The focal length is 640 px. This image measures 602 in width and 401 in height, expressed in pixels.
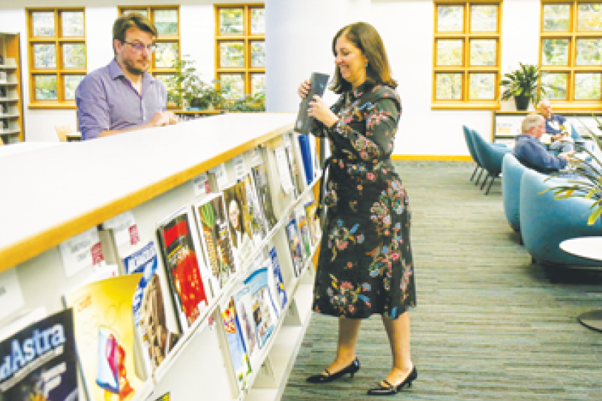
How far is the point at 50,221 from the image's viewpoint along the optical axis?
952 millimetres

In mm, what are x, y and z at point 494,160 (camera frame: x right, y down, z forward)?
(2366, -484, 7852)

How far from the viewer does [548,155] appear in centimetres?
529

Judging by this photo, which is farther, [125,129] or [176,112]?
[176,112]

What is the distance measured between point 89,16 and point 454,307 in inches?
373

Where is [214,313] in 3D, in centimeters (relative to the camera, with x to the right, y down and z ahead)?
(-26, 33, 190)

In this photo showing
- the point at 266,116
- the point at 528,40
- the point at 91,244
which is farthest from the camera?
the point at 528,40

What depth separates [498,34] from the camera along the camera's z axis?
10.8 meters

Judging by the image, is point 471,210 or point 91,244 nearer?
point 91,244

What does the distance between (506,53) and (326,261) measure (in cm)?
923

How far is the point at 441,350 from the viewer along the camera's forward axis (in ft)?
10.8

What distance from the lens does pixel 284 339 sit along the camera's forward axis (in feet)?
10.2

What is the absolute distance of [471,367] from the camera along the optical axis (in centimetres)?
310

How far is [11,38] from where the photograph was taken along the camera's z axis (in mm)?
10874

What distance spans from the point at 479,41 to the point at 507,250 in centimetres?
662

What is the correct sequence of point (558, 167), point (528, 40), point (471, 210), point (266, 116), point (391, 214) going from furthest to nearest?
1. point (528, 40)
2. point (471, 210)
3. point (558, 167)
4. point (266, 116)
5. point (391, 214)

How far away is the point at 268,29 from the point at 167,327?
3414mm

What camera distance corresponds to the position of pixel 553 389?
112 inches

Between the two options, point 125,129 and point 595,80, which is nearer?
point 125,129

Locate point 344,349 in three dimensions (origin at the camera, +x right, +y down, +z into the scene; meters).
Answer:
(0.20, 0.68, 2.95)

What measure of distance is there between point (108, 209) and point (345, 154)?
1605 mm

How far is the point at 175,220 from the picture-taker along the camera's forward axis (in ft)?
5.25

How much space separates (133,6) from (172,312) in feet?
35.1
